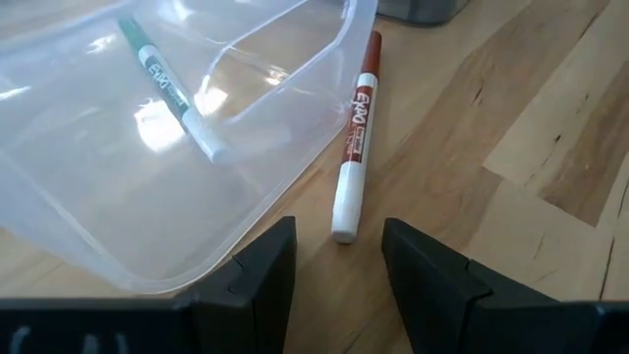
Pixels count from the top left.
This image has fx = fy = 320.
(1) which way to nudge the arm for the green marker near (x=168, y=88), left or right
Solution: left
(2) From this vantage point, how far off is the green marker near (x=168, y=88) in inches?
Solution: 5.5
(3) Find the left/right offset of the brown-red marker near (x=355, y=133) relative to the tips of the gripper. I need it in inches. Positive means right.
Solution: 0.2
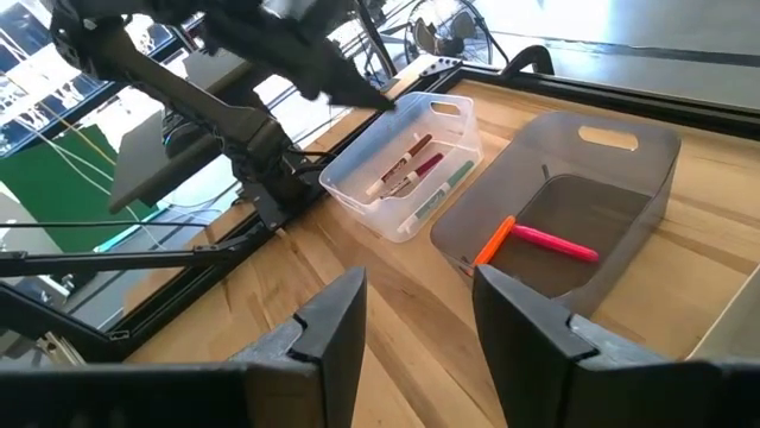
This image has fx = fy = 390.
(4) which way to nudge the arm for the grey bin near (x=570, y=203), left or right
Solution: right
(5) From this vantage point, how far off is the grey bin near (x=570, y=203) in inches?
Solution: 16.1
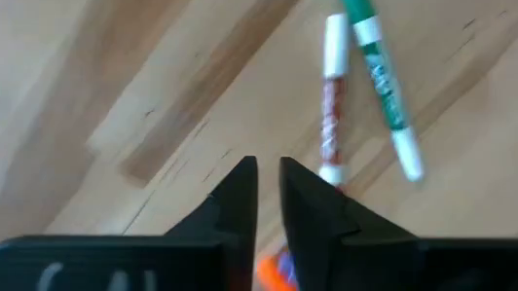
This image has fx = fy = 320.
(6) which way to nudge the arm for the green-and-white marker near (x=373, y=57), left or right
Solution: right
(7) From this vantage point, how far off is the red-and-white marker near (x=332, y=101) in inches?
Solution: 6.6
